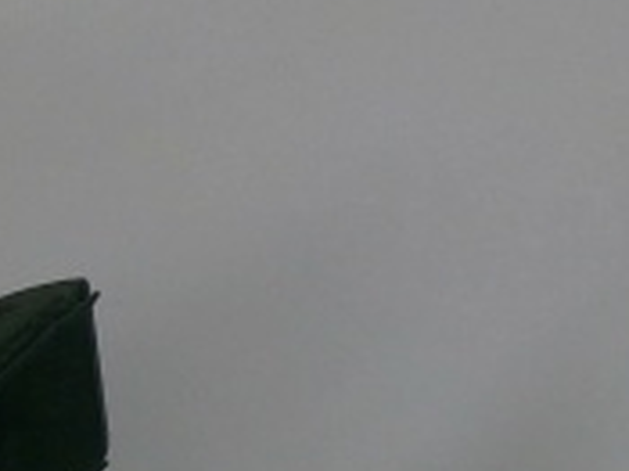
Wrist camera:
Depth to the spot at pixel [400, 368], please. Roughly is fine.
17 centimeters
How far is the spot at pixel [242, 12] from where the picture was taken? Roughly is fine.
28 centimeters
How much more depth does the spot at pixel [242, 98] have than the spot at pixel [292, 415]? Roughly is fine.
8 centimeters
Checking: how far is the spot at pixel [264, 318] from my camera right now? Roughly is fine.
18 centimeters
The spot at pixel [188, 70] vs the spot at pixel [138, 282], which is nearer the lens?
The spot at pixel [138, 282]
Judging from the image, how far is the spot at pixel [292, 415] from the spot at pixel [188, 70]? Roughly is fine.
14 centimeters
